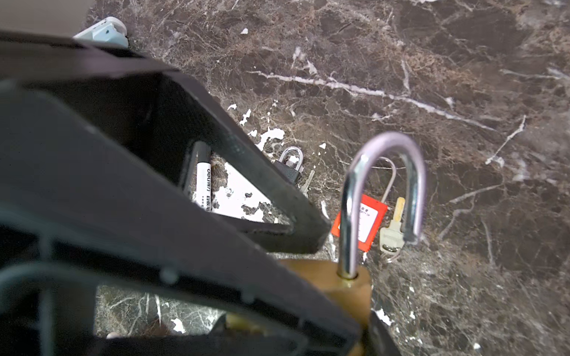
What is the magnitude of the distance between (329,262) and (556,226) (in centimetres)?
24.3

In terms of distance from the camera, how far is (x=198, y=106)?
8.8 centimetres

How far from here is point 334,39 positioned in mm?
302

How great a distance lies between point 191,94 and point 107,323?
1.150 ft

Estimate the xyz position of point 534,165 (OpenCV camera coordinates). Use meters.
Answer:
(0.224, -0.010, 0.216)

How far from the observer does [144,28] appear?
40.2 centimetres

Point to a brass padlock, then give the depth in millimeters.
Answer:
[351,289], 77 millimeters

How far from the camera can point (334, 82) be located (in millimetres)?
290

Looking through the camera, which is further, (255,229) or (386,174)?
(386,174)

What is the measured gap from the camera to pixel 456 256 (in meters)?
0.219

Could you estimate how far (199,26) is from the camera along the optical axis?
0.369 meters

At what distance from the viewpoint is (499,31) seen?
248 millimetres

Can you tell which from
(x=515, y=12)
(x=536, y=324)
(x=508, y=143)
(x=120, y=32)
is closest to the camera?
(x=536, y=324)

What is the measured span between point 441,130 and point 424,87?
4.7 cm

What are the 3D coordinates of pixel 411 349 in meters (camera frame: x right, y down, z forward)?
(0.112, 0.143, 0.214)

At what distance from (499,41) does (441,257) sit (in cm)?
21.1

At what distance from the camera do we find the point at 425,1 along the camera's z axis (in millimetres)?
278

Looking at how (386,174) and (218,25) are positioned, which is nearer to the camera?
(386,174)
